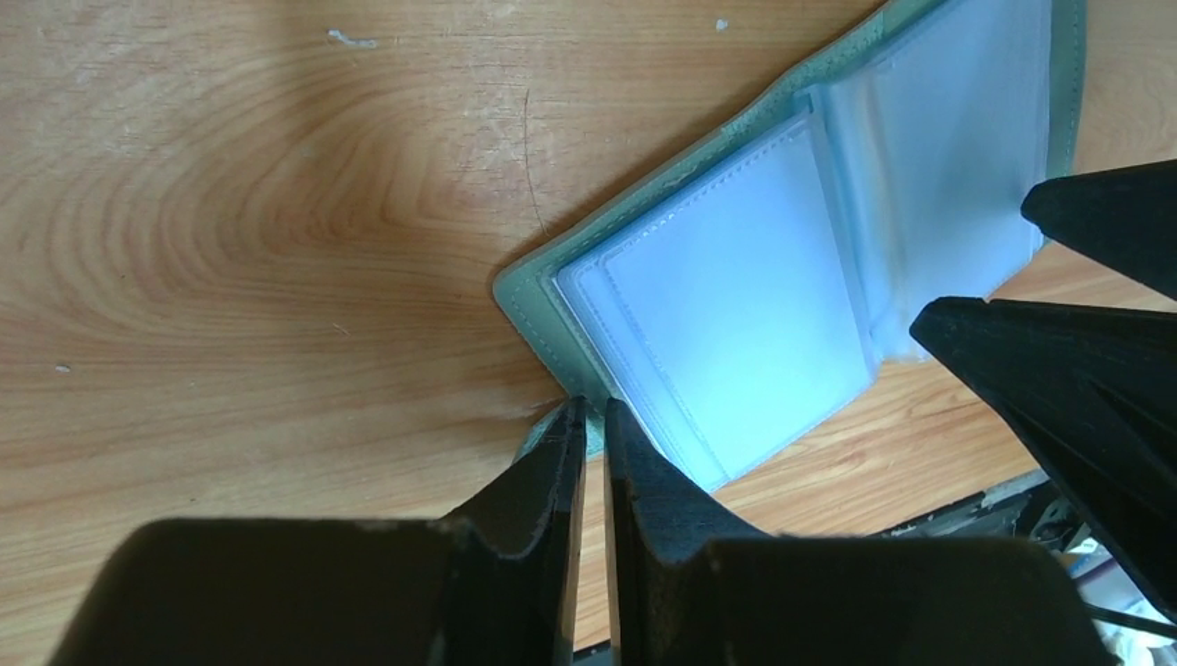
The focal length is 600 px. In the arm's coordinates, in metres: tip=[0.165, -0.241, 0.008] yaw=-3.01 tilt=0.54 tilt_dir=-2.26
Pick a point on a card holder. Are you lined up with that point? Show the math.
Card holder: at (721, 304)
Spot straight below the gripper: (586, 399)
Gap right in the image ≈ 0.032 m
Gap up in the image ≈ 0.025 m
Image right, in the arm's axes = (cos(yaw), sin(yaw)) = (cos(-3.01), sin(-3.01)) = (-0.991, -0.131)
Image up, in the arm's axes = (-sin(yaw), cos(yaw)) = (0.131, -0.991)
Move = gap right × image right + gap up × image up = 0.032 × (-0.991, -0.131) + 0.025 × (0.131, -0.991) = (-0.028, -0.029) m
New position = tip + move = (0.165, -0.241) + (-0.028, -0.029) = (0.137, -0.270) m
Length of the move = √((-0.028)² + (-0.029)²) = 0.040 m
Lined up (within 0.02 m)? 0.040 ≥ 0.02, so no
